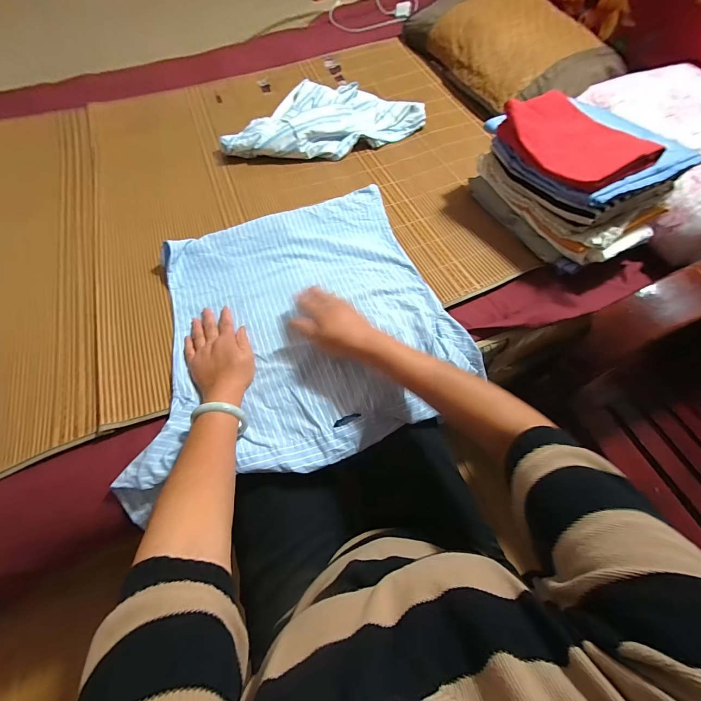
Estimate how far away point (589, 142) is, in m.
0.509
